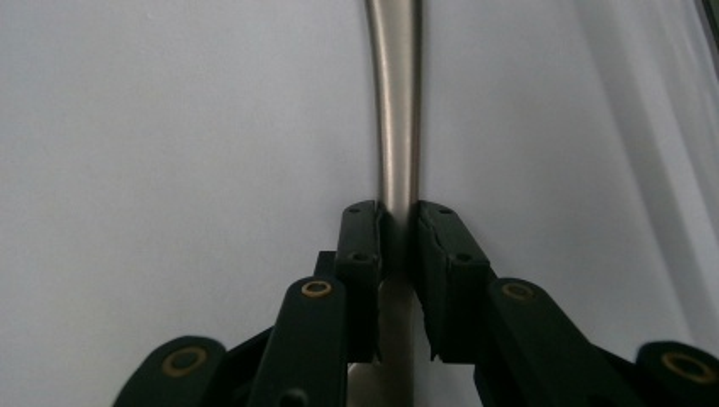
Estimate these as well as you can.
depth reading for the spot at pixel 75,107	10 cm.
the spot at pixel 22,384 depth estimate	11 cm.
measured depth of the spot at pixel 423,200	9 cm.
the spot at pixel 512,65 z distance from camera	10 cm.
depth reading for the spot at pixel 562,161	10 cm.
the spot at pixel 504,65 range from camera	10 cm.
